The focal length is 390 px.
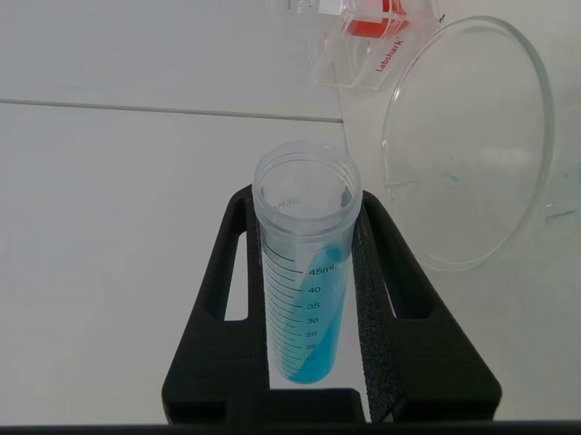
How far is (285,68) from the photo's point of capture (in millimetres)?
465

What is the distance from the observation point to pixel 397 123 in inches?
14.60

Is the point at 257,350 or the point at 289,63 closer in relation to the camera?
the point at 257,350

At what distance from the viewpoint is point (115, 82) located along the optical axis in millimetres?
406

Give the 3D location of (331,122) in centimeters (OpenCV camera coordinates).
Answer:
(4.7, -11.0, 45.2)

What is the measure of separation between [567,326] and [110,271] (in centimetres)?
33.8

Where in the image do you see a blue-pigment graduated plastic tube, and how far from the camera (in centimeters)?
(305, 272), 11.8 centimeters

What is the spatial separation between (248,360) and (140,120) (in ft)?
1.261

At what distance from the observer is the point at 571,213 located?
203 millimetres

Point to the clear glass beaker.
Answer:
(465, 145)

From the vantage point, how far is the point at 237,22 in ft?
1.540

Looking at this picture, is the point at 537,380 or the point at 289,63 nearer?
the point at 537,380

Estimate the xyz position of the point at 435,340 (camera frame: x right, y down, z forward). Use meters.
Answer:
(0.027, 0.023, 0.074)

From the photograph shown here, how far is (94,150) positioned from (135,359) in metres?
0.205

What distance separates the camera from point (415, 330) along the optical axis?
76 mm

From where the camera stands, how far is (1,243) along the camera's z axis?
1.087 ft

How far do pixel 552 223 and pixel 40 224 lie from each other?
39.2cm

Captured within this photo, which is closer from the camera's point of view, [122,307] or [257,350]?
[257,350]

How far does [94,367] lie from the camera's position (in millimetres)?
317
